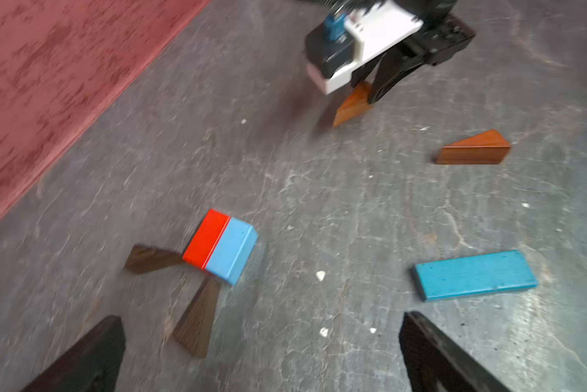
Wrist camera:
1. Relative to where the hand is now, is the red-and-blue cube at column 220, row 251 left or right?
Left
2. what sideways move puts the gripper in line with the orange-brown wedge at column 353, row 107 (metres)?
Right 0.106 m
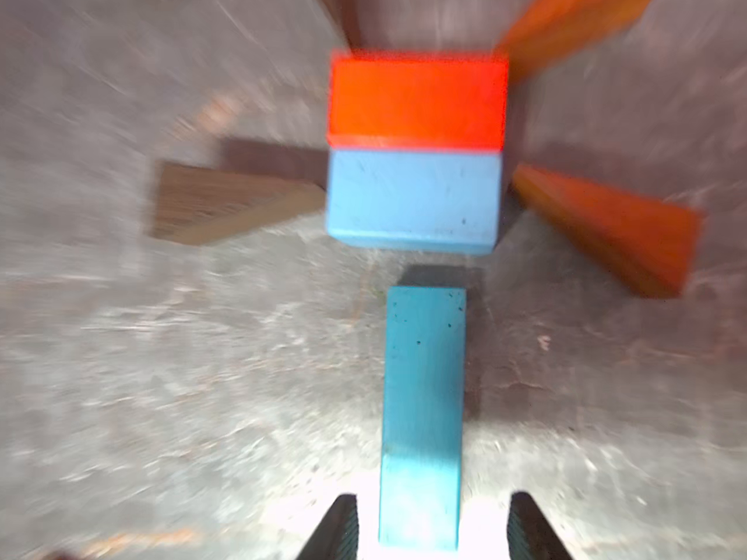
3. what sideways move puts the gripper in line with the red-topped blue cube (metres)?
Left 0.005 m
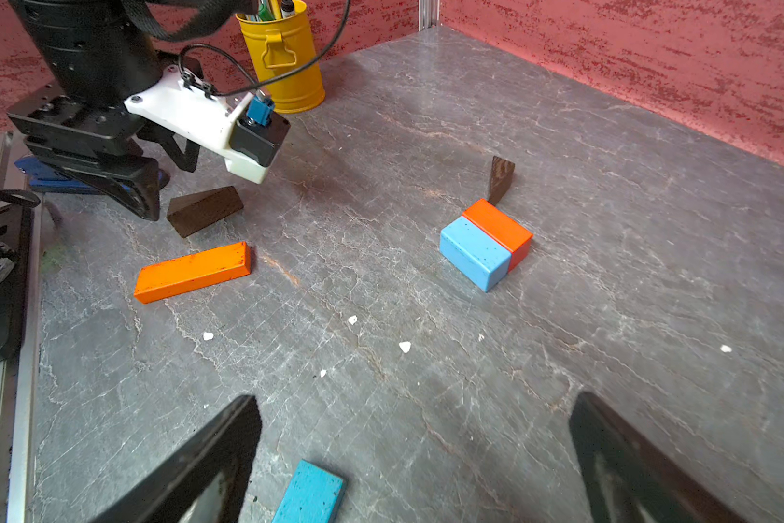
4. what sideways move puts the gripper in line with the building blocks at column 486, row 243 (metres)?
Right 0.063 m
